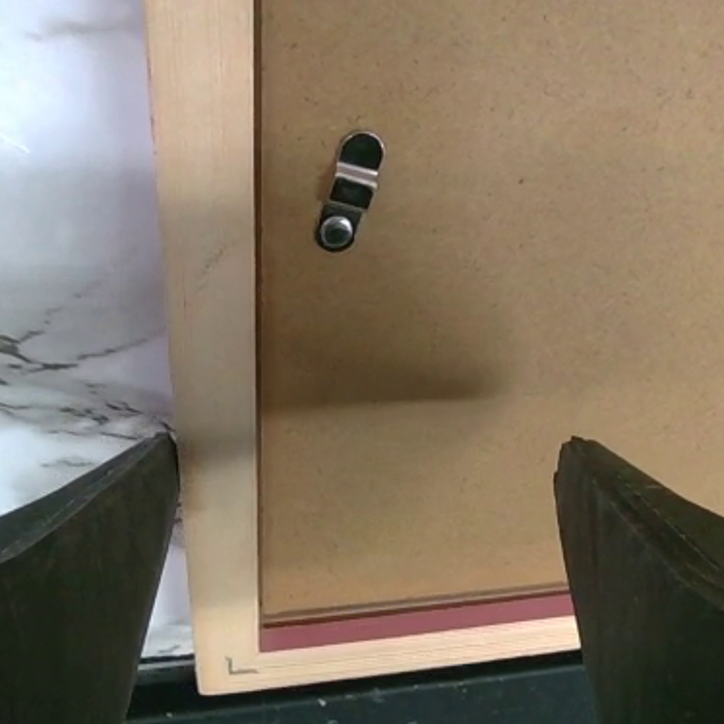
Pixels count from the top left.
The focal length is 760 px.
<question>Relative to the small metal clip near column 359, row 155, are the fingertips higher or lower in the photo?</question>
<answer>lower</answer>
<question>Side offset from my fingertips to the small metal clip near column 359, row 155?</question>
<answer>left by 2 mm</answer>
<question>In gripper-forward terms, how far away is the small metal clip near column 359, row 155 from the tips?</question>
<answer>roughly 35 mm</answer>
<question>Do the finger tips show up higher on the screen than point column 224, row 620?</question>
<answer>yes</answer>
